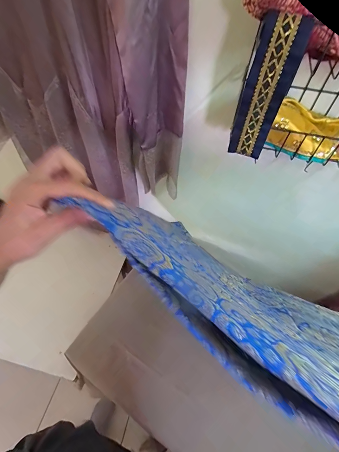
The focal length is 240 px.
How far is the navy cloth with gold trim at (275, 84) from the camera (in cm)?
32.3
